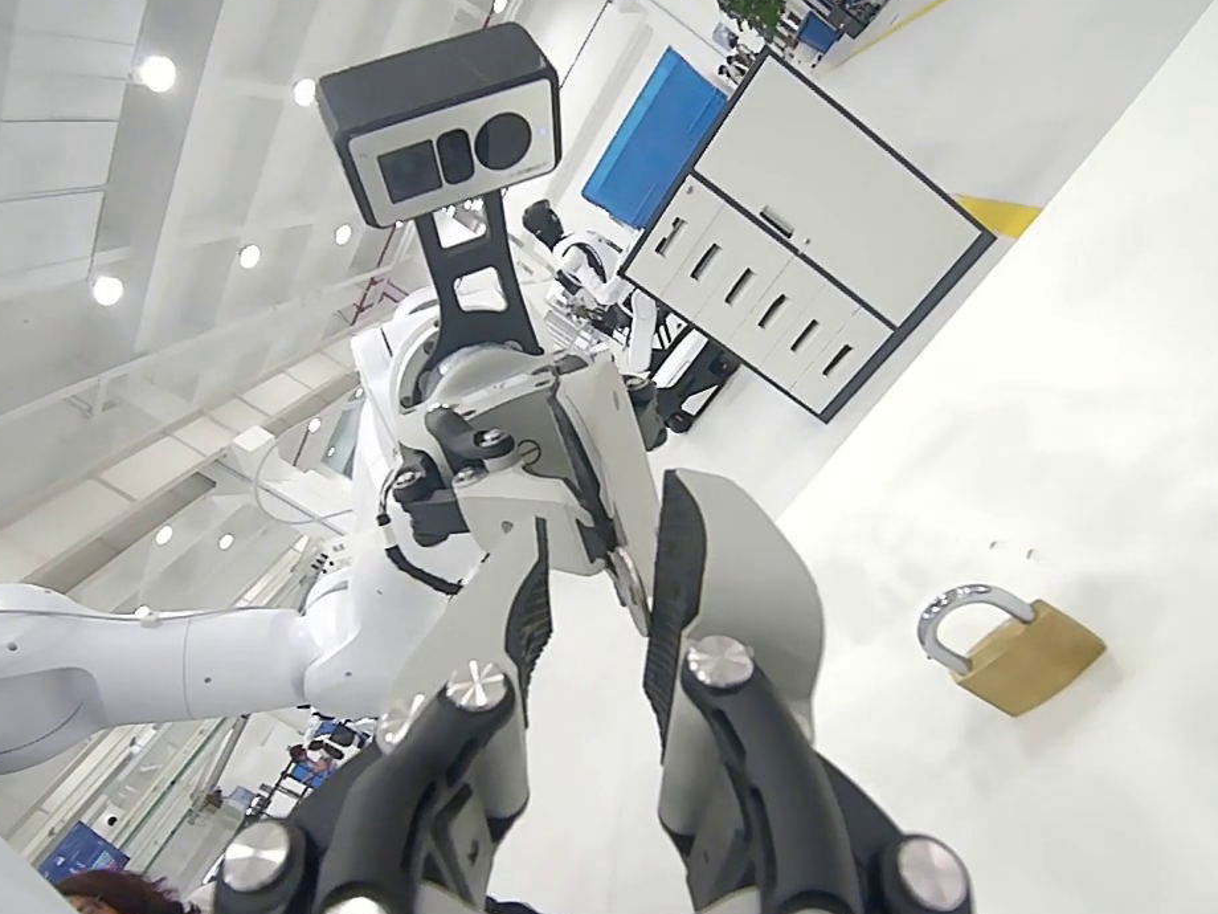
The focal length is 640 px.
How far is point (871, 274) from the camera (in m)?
2.094
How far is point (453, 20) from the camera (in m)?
5.244
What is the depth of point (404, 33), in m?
4.815
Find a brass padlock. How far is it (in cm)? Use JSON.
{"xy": [1033, 656], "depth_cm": 22.6}
